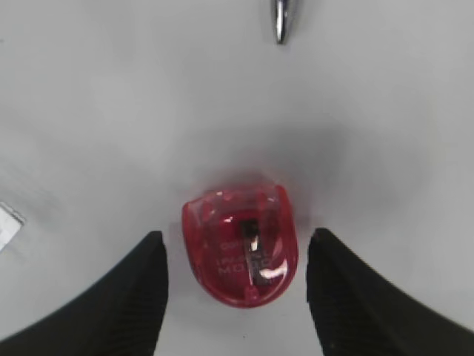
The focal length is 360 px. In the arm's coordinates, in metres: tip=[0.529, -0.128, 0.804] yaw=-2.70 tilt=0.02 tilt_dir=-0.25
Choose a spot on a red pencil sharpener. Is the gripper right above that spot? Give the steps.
Red pencil sharpener: at (240, 245)
Going straight down, the gripper lands at: (235, 240)
Gap right in the picture ~ 0.002 m
Gap up in the picture ~ 0.000 m
Picture right, in the arm's axes = (cos(yaw), sin(yaw)) = (cos(-2.70), sin(-2.70)) = (-0.904, -0.427)
Picture up, in the arm's axes = (-sin(yaw), cos(yaw)) = (0.427, -0.904)
Move = gap right * picture right + gap up * picture up = 0.002 * (-0.904, -0.427) + 0.000 * (0.427, -0.904) = (-0.002, -0.001) m
New position = tip + move = (0.529, -0.128) + (-0.002, -0.001) = (0.527, -0.129) m
Distance to move = sqrt((-0.002)**2 + (-0.001)**2) = 0.002 m
Lined up (within 0.02 m)? 0.002 < 0.02, so yes
